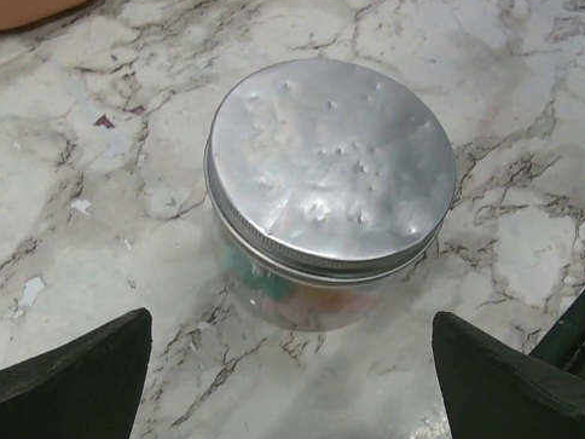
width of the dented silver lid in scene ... 7.9cm
